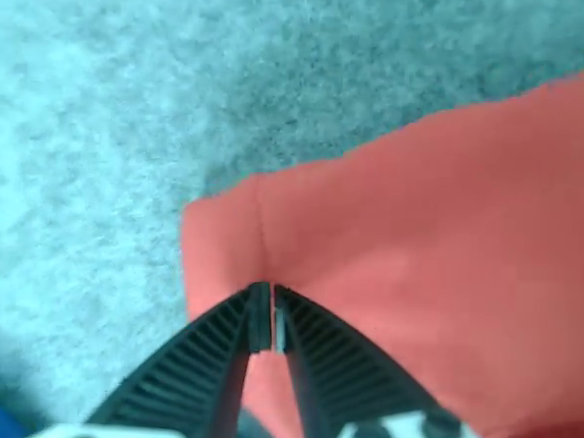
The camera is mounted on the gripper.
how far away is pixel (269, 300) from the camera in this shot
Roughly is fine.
13 centimeters.
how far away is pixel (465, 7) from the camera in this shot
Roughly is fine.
13 centimeters.
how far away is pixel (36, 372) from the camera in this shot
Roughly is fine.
18 centimeters.
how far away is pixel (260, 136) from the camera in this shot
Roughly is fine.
14 centimeters.
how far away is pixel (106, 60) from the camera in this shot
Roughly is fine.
13 centimeters.
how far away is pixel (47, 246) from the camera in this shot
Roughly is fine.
16 centimeters.
